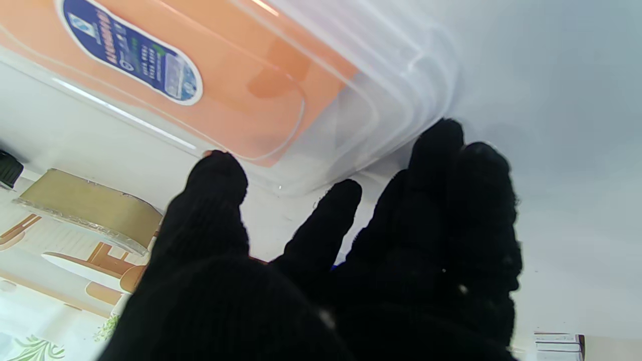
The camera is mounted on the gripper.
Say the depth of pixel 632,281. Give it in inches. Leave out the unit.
7.2

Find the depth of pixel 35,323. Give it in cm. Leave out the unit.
48.6

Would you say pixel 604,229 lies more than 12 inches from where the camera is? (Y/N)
N

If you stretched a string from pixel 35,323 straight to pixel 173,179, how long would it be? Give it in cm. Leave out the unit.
51.7

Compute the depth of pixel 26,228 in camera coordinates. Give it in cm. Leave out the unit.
55.1

